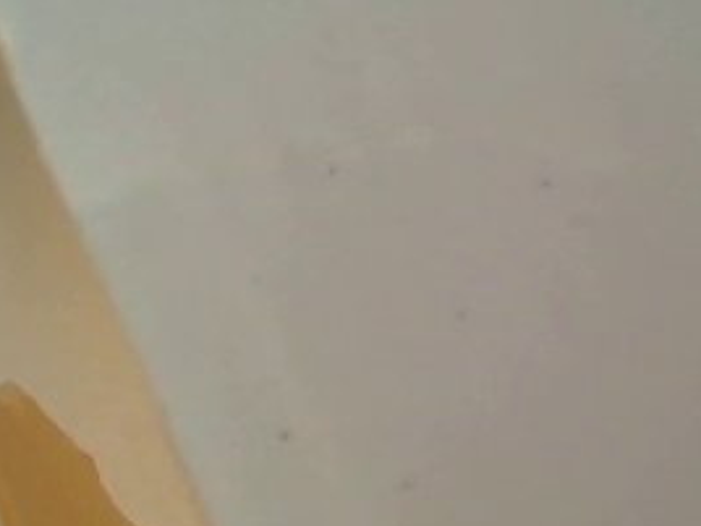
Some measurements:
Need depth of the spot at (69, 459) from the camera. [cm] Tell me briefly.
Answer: Estimated at 17.2 centimetres.
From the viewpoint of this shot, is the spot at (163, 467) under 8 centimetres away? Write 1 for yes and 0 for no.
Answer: 0
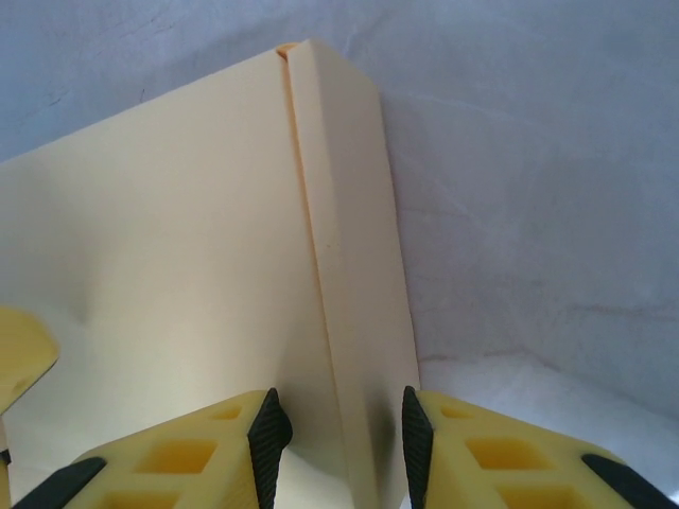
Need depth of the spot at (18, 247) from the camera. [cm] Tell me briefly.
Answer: Estimated at 13.7 centimetres.
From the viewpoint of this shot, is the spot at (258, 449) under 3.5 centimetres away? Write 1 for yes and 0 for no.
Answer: 0
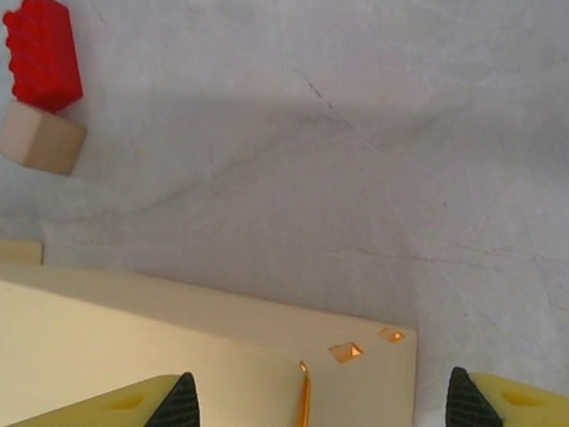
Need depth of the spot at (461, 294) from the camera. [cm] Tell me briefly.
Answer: Estimated at 19.2 centimetres.
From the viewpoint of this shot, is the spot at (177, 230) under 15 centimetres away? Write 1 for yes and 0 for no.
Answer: 0
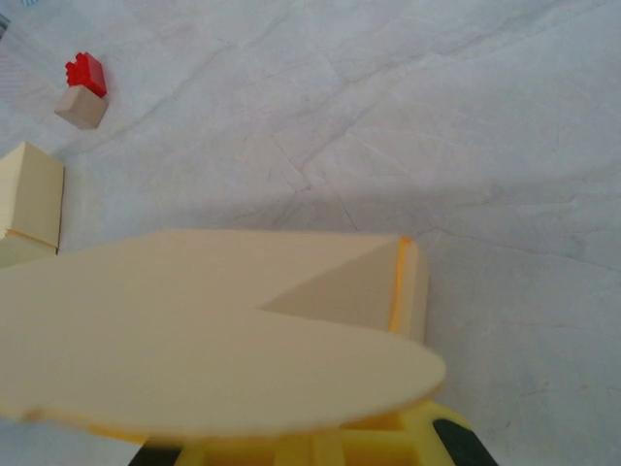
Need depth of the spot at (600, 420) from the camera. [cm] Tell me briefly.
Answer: Estimated at 14.0 centimetres.
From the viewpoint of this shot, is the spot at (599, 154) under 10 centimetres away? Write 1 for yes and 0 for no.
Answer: 0
